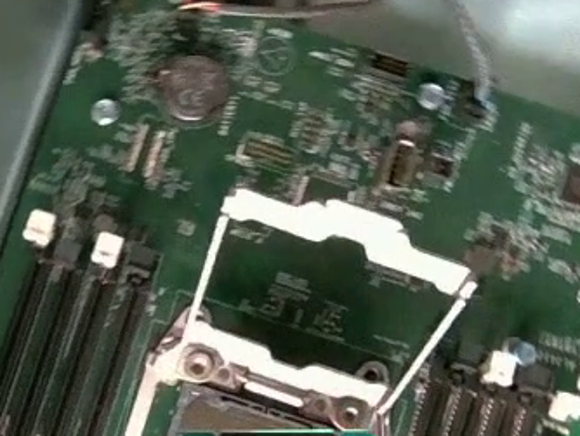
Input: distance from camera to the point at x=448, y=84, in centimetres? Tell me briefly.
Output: About 22.0 centimeters.
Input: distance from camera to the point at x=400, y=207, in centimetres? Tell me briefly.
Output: About 21.5 centimeters.
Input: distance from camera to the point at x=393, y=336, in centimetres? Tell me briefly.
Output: About 21.1 centimeters.
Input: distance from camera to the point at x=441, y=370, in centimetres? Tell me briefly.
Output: About 20.4 centimeters.
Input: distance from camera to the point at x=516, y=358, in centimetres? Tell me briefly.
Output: About 20.4 centimeters.
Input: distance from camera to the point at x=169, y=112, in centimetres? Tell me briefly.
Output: About 20.9 centimeters.
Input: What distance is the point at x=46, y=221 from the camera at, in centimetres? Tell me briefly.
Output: Roughly 18.7 centimeters.
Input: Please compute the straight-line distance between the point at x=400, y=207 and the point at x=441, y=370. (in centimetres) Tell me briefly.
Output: Roughly 5.0 centimeters in a straight line.
